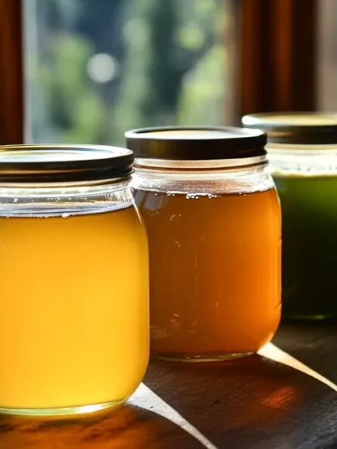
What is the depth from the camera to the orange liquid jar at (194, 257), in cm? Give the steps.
Edge pixels: (197, 126), (225, 359)
Physical size across the line of sight: about 17.4 cm
Apparent size = sqrt((225 - 197)^2 + (359 - 126)^2) = 235 px
Focal length: about 1000 px
Depth = focal length * physical size / apparent size = 1000 * 17.4 / 235 = 74.0 cm
